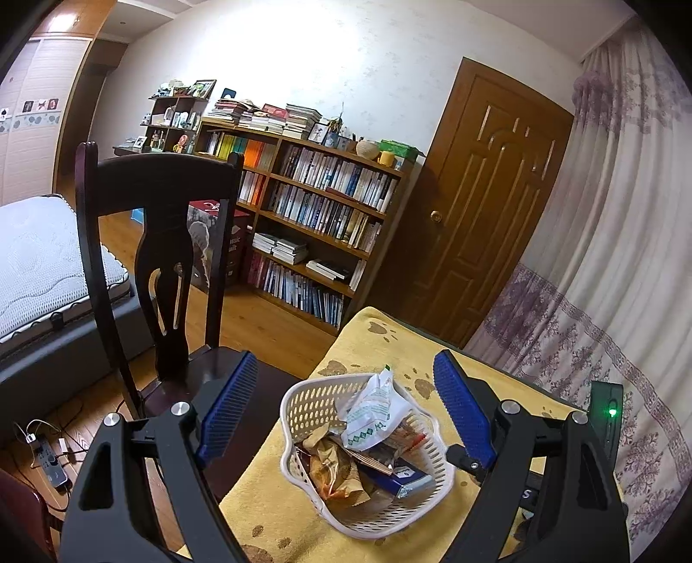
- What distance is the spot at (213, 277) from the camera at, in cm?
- approximately 64.0 centimeters
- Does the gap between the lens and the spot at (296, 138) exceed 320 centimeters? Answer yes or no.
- no
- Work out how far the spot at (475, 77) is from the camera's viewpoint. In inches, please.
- approximately 46.5 inches
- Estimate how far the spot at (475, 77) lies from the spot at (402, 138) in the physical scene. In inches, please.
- approximately 28.0 inches
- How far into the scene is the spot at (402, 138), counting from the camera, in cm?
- approximately 147.5 centimeters
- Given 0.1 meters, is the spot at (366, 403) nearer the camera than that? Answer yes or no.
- no
